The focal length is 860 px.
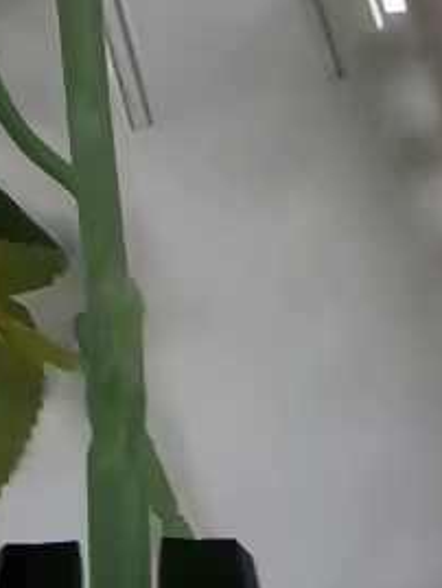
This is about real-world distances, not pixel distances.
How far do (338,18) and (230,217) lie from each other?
0.190 feet

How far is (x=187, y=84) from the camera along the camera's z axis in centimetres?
20.6

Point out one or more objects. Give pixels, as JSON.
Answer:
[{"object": "rose stem", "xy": [97, 315]}]

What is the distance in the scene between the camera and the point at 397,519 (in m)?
0.20

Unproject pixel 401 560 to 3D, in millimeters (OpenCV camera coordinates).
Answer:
(37, 55, 200)

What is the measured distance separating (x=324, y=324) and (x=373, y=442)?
0.03 metres

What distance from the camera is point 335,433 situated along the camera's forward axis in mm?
200

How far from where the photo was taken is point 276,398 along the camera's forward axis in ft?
0.65

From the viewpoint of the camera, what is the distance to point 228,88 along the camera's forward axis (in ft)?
0.68

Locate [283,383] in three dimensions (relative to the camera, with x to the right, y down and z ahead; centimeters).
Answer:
(1.3, 1.9, 20.0)

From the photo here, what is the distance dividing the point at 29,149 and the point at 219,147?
46 millimetres

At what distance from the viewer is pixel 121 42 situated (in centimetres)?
20.4

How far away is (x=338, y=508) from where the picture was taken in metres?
0.20

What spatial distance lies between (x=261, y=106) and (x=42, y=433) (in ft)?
0.30

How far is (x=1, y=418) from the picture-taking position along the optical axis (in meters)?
0.19
